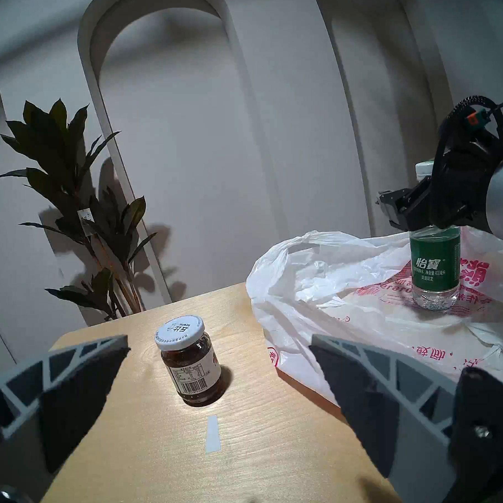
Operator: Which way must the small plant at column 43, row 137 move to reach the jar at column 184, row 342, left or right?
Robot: Right
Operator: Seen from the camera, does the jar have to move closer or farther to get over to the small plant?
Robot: Farther
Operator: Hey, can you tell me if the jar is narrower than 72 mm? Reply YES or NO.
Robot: YES
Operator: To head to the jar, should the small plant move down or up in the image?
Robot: Down
